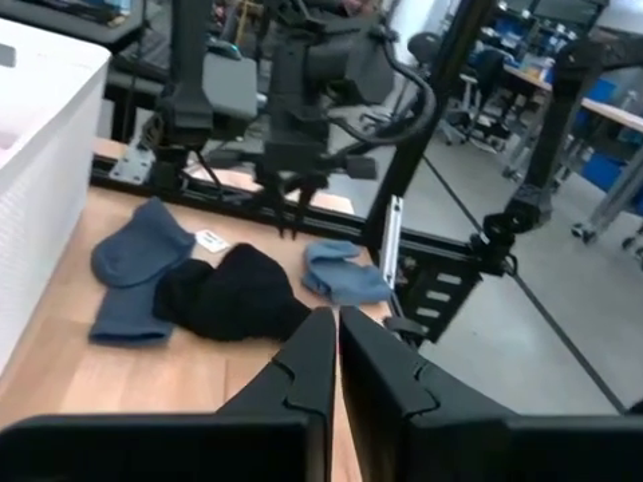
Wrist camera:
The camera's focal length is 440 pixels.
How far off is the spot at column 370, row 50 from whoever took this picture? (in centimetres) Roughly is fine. The camera sees the spot at column 370, row 50 at a depth of 40 cm.
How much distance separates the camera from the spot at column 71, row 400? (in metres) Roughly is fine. The spot at column 71, row 400 appears at a camera distance of 0.37 m.
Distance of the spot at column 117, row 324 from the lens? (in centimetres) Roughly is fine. The spot at column 117, row 324 appears at a camera distance of 44 cm.
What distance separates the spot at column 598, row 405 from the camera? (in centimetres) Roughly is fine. Relative to the camera, the spot at column 598, row 405 sits at a depth of 218 cm.
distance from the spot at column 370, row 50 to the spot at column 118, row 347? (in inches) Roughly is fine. The real-world distance between the spot at column 370, row 50 and the spot at column 118, row 347 is approximately 15 in.
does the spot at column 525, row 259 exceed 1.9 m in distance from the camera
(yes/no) yes
